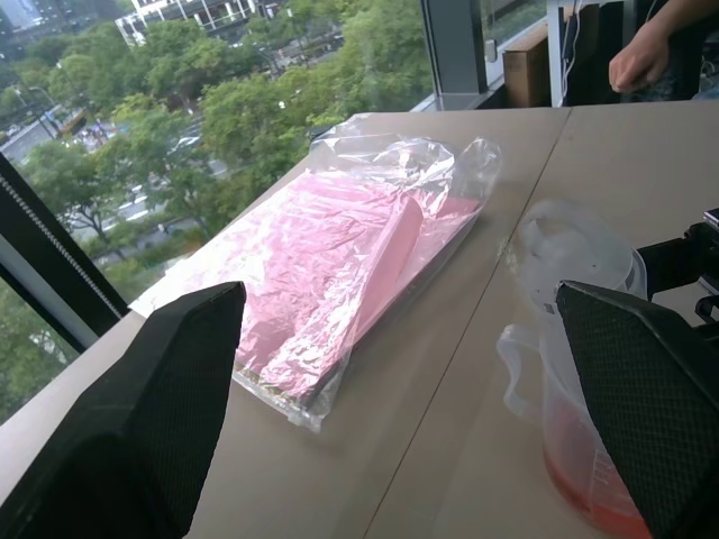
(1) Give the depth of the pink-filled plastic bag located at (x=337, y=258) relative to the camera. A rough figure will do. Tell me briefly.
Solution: Somewhere near 0.43 m.
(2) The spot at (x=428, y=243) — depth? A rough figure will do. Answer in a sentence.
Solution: The depth is 0.43 m.
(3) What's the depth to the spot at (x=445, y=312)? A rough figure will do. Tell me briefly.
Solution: Depth: 0.37 m.
